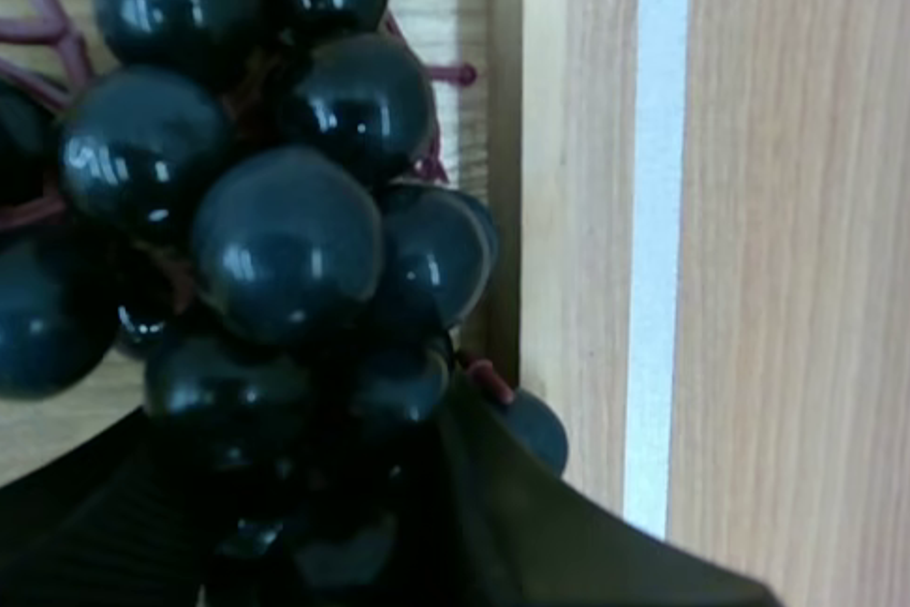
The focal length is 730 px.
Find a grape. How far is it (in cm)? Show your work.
Pixel: (263, 223)
Opposite edges: (199, 275), (379, 215)
Apparent size = sqrt((379 - 199)^2 + (275 - 215)^2) = 190 px
Physical size ≈ 2.0 cm
Distance from the camera = focal length * physical size / apparent size = 730 * 2.0 / 190 = 7.7 cm
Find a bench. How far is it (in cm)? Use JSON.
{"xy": [824, 216], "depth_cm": 17.1}
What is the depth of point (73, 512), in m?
0.069
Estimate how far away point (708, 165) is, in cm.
15.9
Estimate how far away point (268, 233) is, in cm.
7.1
